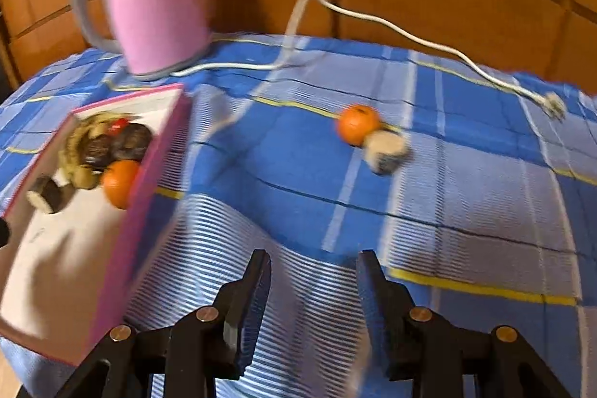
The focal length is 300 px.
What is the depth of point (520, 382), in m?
0.048
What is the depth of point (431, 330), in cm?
6.8
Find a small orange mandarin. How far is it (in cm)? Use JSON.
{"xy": [358, 121], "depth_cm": 24.6}
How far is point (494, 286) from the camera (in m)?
0.165
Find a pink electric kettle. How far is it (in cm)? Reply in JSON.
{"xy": [152, 6], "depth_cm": 30.4}
